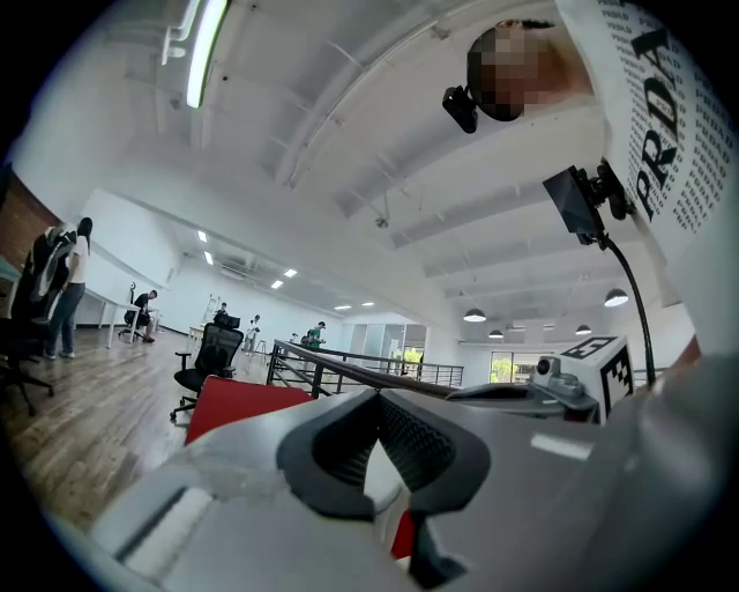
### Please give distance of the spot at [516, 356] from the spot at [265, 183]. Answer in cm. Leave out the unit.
747.9

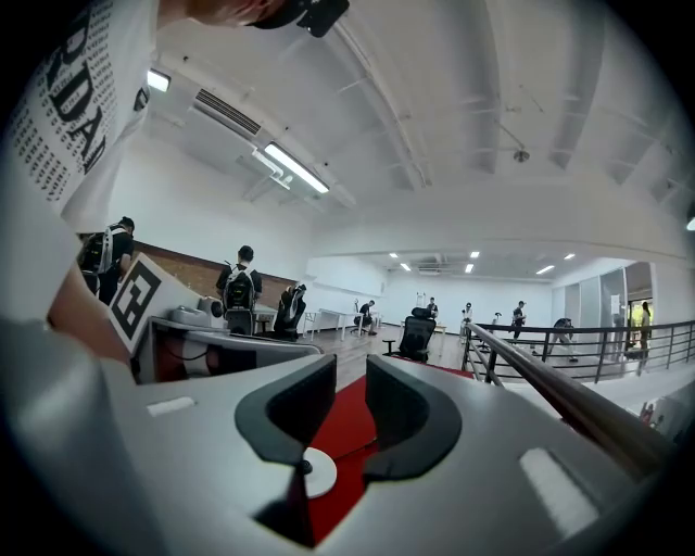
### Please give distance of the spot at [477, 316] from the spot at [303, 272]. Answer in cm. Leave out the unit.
523.5

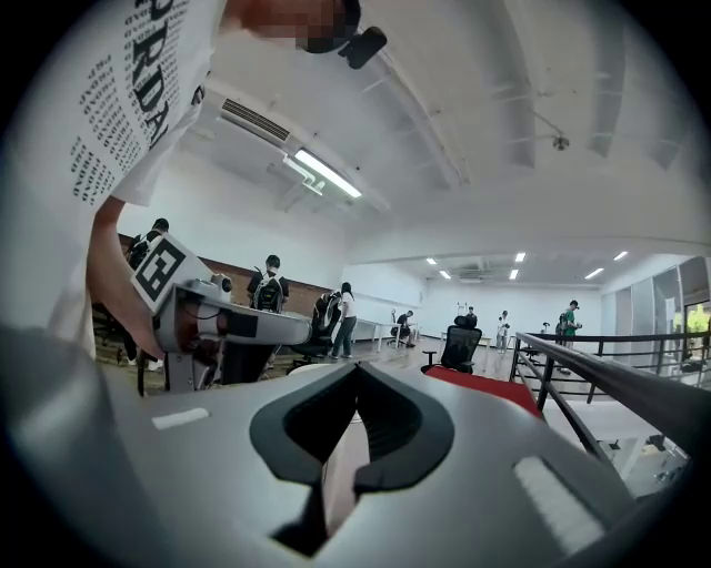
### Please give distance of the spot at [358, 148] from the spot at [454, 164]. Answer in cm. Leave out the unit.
139.1

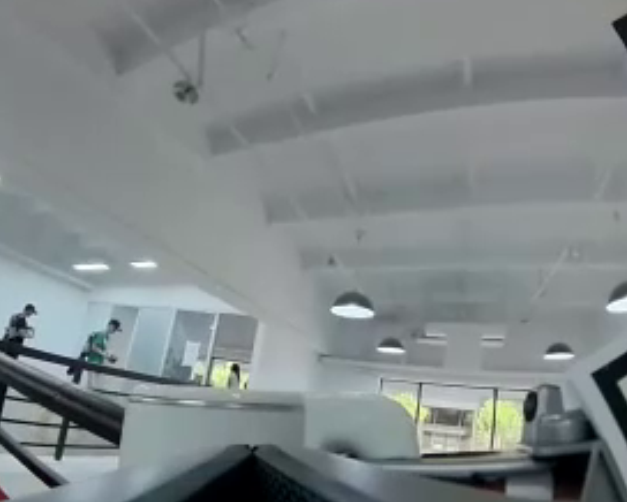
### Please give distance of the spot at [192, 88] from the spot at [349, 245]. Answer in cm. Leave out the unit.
369.0

